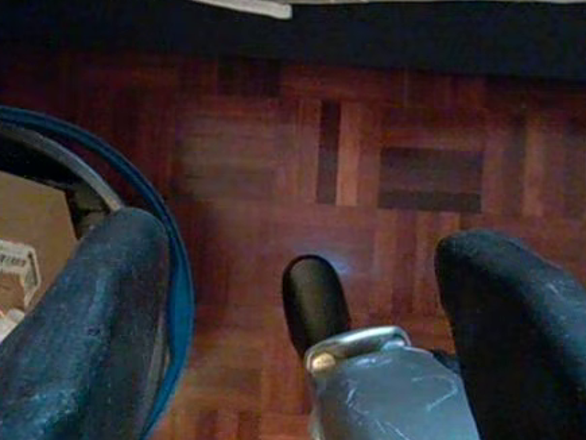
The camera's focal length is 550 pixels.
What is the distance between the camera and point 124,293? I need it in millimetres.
70 mm

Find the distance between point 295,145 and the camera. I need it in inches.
26.6 in

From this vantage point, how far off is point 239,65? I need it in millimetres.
672 mm

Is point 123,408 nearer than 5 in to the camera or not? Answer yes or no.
yes

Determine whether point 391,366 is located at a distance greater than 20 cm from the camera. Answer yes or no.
yes

